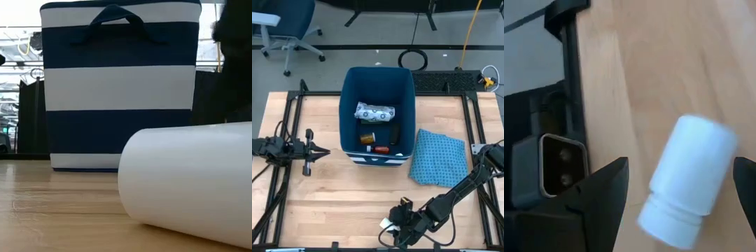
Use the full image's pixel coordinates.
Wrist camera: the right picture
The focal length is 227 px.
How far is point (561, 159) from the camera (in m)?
0.150
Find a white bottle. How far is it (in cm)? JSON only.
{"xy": [689, 183], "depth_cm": 11.7}
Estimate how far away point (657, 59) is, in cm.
18.6
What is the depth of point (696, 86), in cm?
16.9
